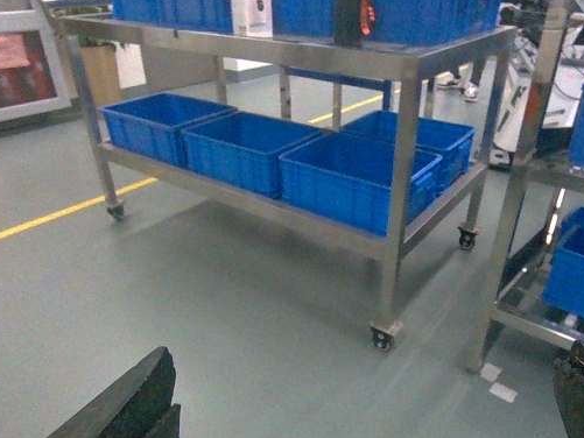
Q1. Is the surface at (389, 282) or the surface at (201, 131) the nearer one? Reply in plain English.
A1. In the comparison between the surface at (389, 282) and the surface at (201, 131), the closer to the camera is the surface at (389, 282).

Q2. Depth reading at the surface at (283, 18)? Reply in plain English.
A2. The surface at (283, 18) appears at a camera distance of 1.51 metres.

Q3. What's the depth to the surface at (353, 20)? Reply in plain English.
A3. The depth at the surface at (353, 20) is 1.23 metres.

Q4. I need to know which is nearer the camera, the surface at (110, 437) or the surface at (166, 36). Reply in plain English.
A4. When the surface at (110, 437) and the surface at (166, 36) are compared by distance to the camera, the closer is the surface at (110, 437).

